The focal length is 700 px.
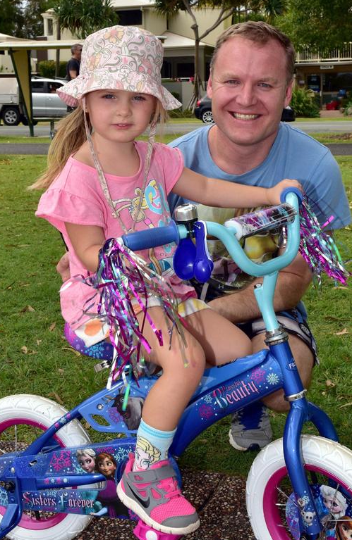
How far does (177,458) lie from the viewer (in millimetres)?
3184

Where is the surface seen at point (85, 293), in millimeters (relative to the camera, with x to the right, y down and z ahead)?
(-301, 78, 2325)

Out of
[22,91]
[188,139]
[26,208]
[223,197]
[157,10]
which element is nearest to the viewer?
[223,197]

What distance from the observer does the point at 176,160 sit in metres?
2.60

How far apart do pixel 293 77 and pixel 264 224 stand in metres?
1.31

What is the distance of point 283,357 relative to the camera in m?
2.11

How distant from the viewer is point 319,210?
117 inches

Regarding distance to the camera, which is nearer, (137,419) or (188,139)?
(137,419)

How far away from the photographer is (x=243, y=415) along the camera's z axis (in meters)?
3.06

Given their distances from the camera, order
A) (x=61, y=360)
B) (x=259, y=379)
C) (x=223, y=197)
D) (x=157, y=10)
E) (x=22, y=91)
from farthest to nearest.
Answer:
(x=157, y=10)
(x=22, y=91)
(x=61, y=360)
(x=223, y=197)
(x=259, y=379)

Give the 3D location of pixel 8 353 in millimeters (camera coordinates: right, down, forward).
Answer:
(-1023, 510, 4263)

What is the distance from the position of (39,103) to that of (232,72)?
2468 centimetres

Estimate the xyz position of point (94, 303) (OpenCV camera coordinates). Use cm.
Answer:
(-26, 11, 219)

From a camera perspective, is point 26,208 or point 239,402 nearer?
point 239,402

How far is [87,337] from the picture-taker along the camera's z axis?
2309 millimetres

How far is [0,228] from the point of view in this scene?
24.7ft

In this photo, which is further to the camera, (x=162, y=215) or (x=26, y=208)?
(x=26, y=208)

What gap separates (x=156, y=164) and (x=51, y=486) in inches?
47.5

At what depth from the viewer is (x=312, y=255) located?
225 cm

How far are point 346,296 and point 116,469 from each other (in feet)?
10.6

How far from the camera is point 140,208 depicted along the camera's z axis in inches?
93.1

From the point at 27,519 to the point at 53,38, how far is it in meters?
54.5

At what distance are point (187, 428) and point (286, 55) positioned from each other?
158cm
